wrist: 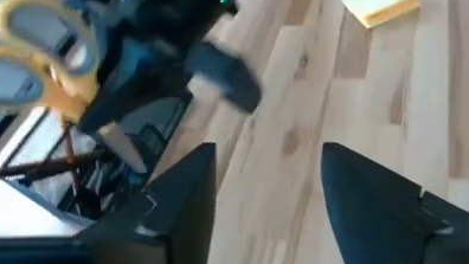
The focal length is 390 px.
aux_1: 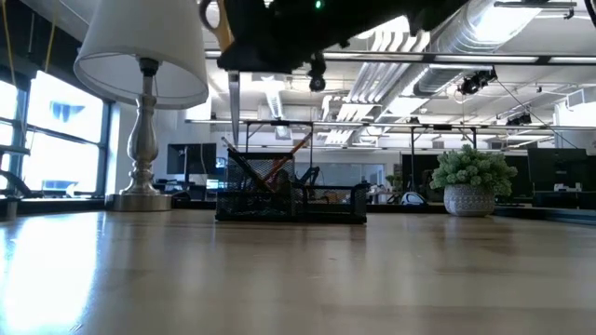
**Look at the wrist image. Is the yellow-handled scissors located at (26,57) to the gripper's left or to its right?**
left

